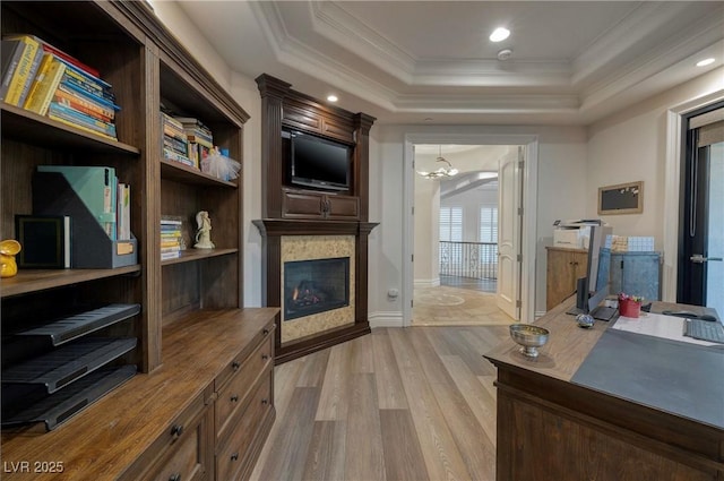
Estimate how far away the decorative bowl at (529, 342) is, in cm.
113.1
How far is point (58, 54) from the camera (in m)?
0.92
